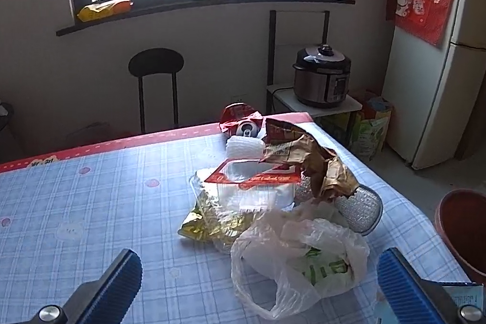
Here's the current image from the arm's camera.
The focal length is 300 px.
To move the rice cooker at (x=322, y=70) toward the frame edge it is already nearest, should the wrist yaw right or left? left
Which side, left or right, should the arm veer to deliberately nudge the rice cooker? right
